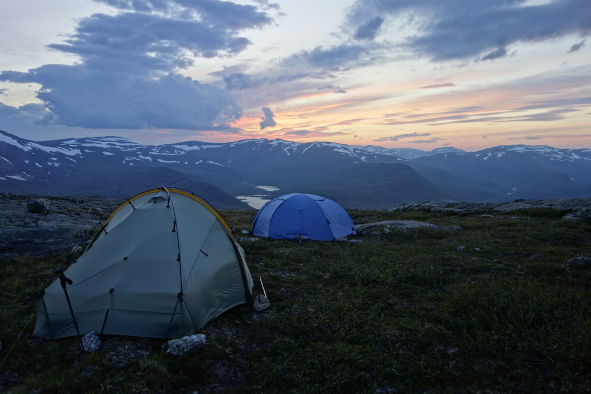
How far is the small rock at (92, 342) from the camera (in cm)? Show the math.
Edge pixels: (88, 332), (94, 351)
Physical span ≈ 12.4 cm
Span in the image = √((94 - 88)² + (351 - 332)²) = 20 px
Focal length ≈ 460 px
Distance = focal length · physical span / span in the image = 460 · 12.4 / 20 = 285.2 cm
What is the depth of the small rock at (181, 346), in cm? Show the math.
Edge pixels: (162, 349), (206, 338)
Physical span ≈ 29.2 cm
Span in the image = √((206 - 162)² + (349 - 338)²) = 45 px
Distance = focal length · physical span / span in the image = 460 · 29.2 / 45 = 298.5 cm
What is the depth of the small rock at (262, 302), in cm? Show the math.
Edge pixels: (261, 293), (261, 311)
Physical span ≈ 15.8 cm
Span in the image = 311 - 293 = 18 px
Distance = focal length · physical span / span in the image = 460 · 15.8 / 18 = 403.8 cm
